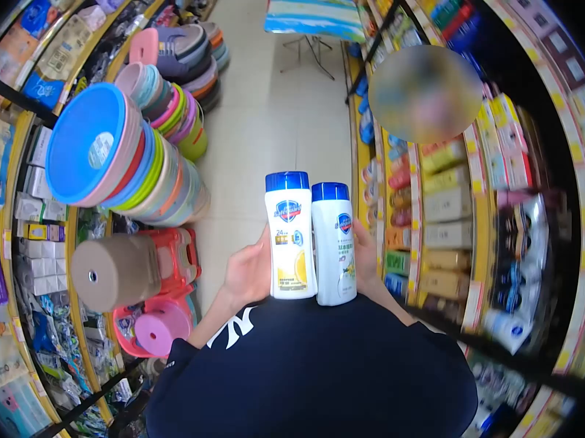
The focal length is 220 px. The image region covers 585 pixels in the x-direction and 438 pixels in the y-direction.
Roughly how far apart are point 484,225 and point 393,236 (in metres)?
0.451

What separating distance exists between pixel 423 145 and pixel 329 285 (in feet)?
2.013

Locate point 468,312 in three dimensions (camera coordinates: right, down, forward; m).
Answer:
(0.389, 0.200, 0.345)

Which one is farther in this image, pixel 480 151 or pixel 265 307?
pixel 480 151

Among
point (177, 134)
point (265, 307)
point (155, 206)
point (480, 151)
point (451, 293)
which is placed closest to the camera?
point (265, 307)

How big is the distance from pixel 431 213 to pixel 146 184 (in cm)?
87.2

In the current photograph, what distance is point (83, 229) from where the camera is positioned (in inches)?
26.12

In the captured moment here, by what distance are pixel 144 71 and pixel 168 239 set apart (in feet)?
2.525

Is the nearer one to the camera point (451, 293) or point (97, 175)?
point (97, 175)

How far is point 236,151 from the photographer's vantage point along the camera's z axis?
4.559 ft

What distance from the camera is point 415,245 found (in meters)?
0.627

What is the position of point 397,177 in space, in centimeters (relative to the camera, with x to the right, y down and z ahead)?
(42.7, -16.8, 82.4)

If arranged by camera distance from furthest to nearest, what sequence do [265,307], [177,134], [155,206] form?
[177,134] > [155,206] > [265,307]

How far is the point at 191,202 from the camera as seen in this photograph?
0.928 metres

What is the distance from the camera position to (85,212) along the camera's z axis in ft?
2.237

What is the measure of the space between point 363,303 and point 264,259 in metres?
0.143

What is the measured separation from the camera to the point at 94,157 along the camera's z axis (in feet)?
1.533

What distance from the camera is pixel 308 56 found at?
1.366 m

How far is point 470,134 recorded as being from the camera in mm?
371

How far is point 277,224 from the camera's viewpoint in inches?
10.32

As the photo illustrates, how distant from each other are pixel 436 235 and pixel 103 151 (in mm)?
1007

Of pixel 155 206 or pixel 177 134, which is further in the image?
pixel 177 134

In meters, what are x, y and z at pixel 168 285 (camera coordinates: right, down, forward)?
(-0.571, 0.309, 0.892)
